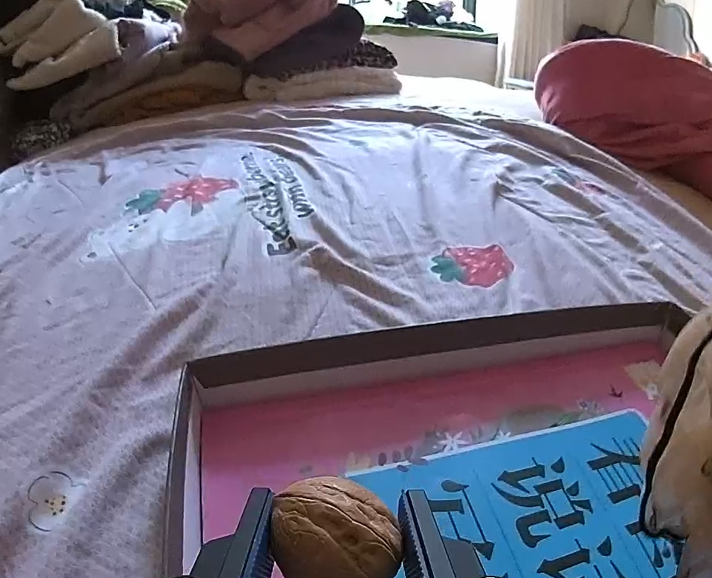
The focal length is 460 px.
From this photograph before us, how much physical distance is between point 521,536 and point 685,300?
0.920ft

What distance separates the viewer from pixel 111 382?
0.216 metres

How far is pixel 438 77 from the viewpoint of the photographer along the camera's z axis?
264.5cm

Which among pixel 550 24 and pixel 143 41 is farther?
pixel 550 24

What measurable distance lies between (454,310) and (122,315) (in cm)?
21.6

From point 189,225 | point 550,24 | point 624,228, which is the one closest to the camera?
point 189,225

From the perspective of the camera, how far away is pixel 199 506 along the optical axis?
0.527ft

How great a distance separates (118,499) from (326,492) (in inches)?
4.75

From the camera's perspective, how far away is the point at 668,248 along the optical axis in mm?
389

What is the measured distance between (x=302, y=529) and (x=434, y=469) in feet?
0.339

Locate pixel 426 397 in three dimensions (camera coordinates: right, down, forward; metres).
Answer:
(0.035, 0.053, 0.218)

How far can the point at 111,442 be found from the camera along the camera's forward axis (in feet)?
0.607

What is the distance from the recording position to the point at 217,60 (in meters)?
1.001

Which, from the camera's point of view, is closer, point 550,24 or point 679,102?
point 679,102

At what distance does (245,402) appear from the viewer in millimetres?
210

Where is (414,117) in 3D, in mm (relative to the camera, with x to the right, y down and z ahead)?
(93, -279, 695)

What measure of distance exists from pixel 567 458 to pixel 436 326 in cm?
9.2

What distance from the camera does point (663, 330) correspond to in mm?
257

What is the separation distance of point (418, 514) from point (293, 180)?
0.406 meters

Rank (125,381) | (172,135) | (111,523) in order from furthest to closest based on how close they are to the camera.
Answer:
(172,135), (125,381), (111,523)

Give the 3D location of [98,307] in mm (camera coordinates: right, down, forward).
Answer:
(-176, 5, 279)

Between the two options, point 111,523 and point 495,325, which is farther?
point 495,325

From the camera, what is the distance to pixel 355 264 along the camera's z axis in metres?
0.326
